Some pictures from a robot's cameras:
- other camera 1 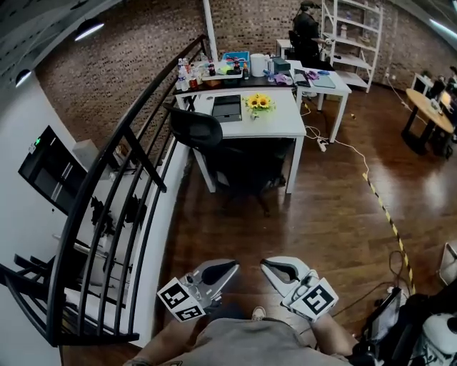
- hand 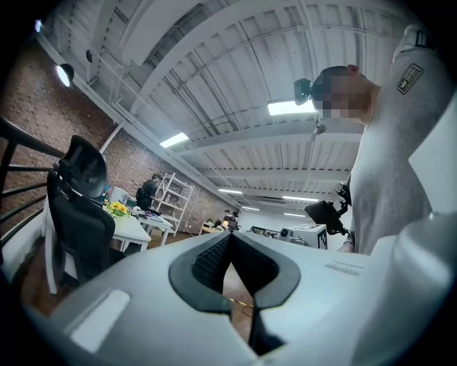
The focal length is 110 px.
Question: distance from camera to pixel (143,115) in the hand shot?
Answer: 2.55 m

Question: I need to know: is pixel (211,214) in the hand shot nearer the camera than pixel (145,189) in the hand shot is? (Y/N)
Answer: N

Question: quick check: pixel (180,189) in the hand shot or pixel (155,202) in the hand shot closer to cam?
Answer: pixel (155,202) in the hand shot

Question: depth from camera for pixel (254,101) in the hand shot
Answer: 1.63 m

